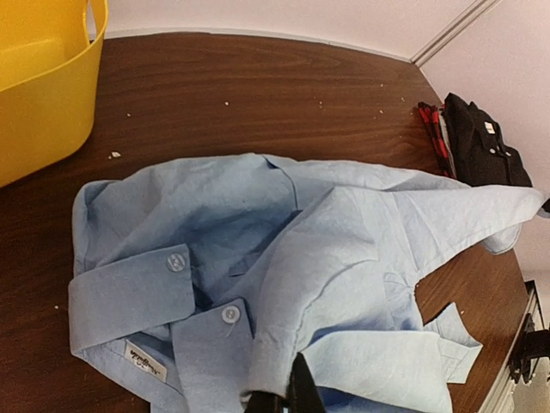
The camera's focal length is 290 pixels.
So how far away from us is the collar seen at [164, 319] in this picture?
Looking through the camera, the collar seen at [164, 319] is about 0.169 metres away.
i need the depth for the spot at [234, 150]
Judging by eye, the spot at [234, 150] is 0.291 metres from the camera.
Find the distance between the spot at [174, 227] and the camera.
Along the camera's viewing axis, the spot at [174, 227] is 0.191 metres out.
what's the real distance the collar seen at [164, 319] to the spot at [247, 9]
From the collar seen at [164, 319] to the spot at [247, 9] it is 0.429 metres.
